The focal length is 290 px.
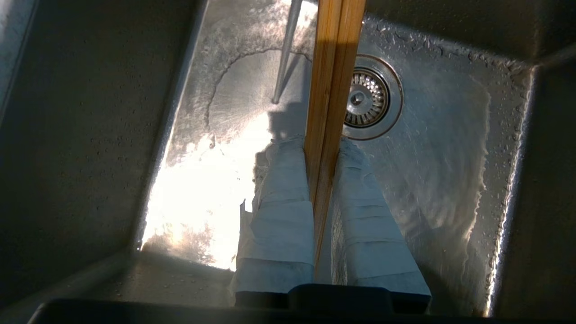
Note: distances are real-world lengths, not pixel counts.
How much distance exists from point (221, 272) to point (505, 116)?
44.8 centimetres

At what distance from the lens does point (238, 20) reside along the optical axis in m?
0.394

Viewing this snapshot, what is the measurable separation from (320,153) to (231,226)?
0.951 ft

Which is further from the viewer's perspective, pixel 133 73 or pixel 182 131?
pixel 182 131

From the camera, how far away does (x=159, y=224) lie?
1.220 ft

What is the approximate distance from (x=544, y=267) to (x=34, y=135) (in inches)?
20.24

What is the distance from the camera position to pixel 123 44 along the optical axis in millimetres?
255

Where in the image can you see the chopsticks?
(331, 90)

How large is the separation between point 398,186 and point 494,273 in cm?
18.0

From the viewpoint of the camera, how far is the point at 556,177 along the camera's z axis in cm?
35.4

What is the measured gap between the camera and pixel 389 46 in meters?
0.411

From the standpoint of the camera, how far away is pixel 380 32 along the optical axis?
41.1 cm

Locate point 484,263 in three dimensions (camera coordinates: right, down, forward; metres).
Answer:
(0.271, 0.139, 0.400)

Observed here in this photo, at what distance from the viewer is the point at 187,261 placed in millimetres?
371

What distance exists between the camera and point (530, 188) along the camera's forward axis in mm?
384

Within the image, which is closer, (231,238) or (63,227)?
(63,227)

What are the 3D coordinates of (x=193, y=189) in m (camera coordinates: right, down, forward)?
(-0.124, 0.034, 0.378)
